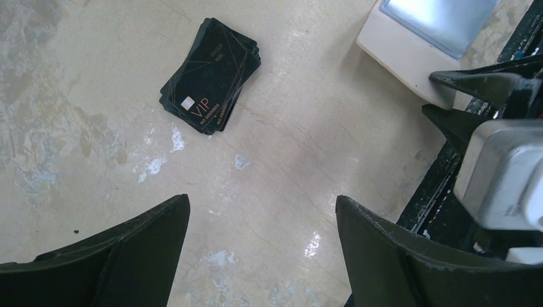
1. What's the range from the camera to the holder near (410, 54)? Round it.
0.26 metres.
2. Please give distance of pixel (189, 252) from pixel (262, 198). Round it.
0.10 metres.
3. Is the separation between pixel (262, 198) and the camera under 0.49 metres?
Yes.
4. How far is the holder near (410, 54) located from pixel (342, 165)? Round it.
0.13 metres.
